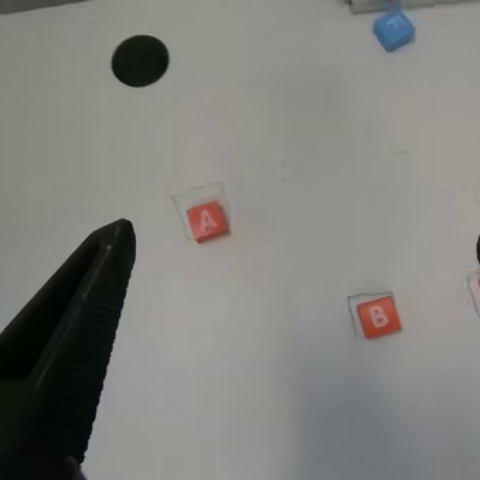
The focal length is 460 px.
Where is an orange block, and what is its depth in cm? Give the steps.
Location: (378, 316)
Opposite edges: (361, 323), (397, 312)
Size in the image = √((397 - 361)² + (323 - 312)²) = 38 px
Physical size ≈ 3.2 cm
Distance from the camera = focal length · physical size / size in the image = 460 · 3.2 / 38 = 38.7 cm
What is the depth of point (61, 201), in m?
0.43
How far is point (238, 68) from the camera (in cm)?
45.5
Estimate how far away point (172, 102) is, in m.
0.45
